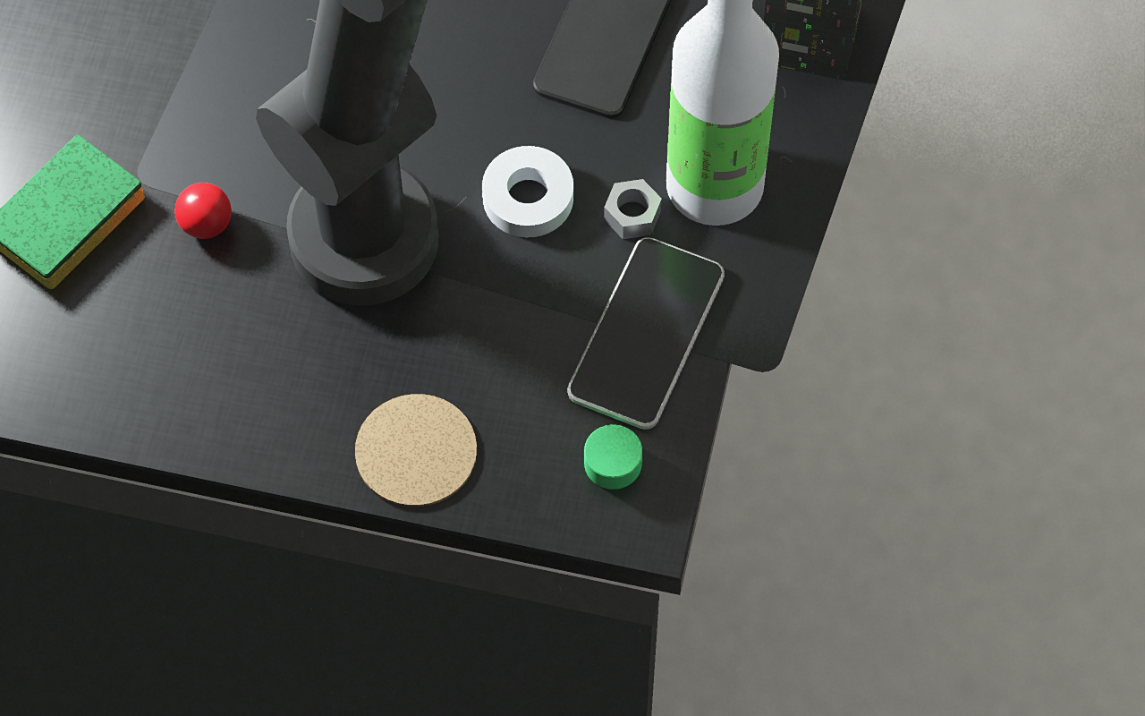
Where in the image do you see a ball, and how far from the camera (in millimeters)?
[203, 210], 2126 millimeters

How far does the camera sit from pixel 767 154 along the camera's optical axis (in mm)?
2120

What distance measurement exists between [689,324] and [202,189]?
1.255 feet

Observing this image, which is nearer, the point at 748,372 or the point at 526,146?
the point at 526,146

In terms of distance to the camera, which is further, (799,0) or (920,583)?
(920,583)

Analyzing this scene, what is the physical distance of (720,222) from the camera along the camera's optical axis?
216.0 centimetres

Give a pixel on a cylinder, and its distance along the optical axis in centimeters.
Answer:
(613, 456), 205.4 centimeters

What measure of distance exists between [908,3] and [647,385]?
3.840 feet

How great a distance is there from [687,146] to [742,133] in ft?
0.16

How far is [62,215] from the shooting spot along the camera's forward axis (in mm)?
2142

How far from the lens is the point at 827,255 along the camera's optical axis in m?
3.00

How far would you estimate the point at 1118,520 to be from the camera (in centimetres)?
286.4

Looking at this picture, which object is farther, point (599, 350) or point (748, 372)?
point (748, 372)

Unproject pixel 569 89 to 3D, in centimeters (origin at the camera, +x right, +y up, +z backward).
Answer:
(-0.2, 21.1, -220.9)

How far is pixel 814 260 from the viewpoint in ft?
7.05

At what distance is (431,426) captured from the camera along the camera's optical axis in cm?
208.6

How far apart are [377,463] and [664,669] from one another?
2.606 ft

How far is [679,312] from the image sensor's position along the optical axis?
2.12 metres

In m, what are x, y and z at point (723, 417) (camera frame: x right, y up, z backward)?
(0.156, -0.062, -2.917)
